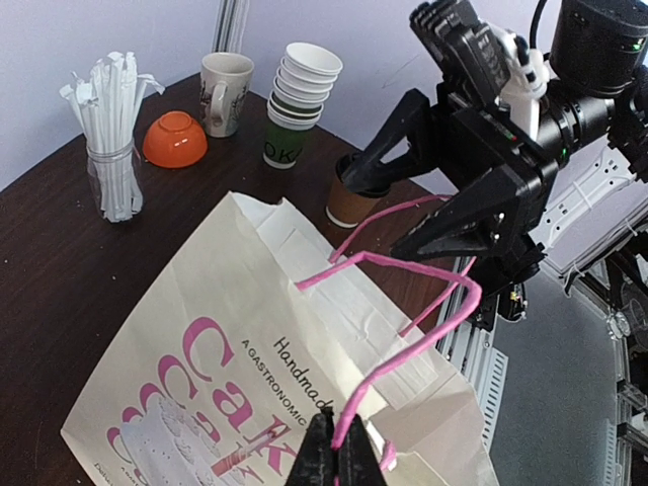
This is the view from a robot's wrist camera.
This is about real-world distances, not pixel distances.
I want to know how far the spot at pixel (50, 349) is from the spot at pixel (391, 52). 73.9 cm
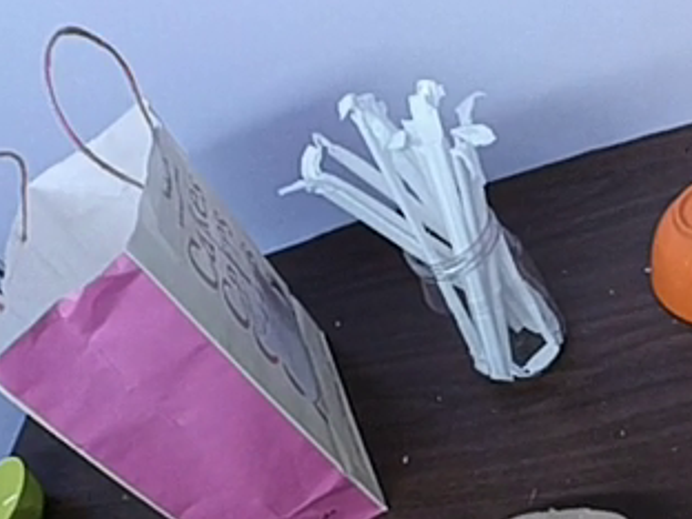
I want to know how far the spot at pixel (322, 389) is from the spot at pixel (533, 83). 32.0 cm
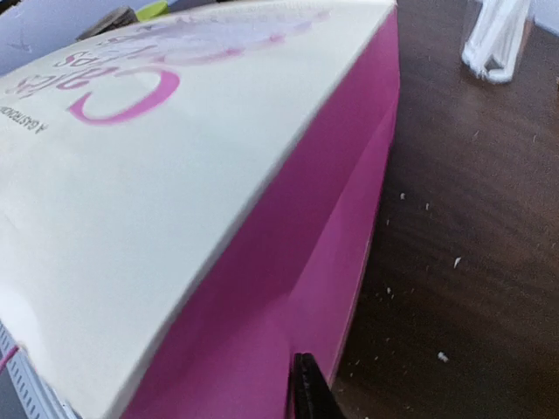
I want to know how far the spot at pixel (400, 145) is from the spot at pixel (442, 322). 15.1 cm
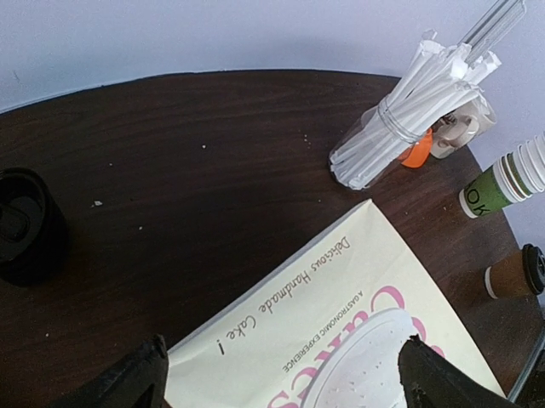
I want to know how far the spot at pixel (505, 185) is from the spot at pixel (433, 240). 16.4 cm
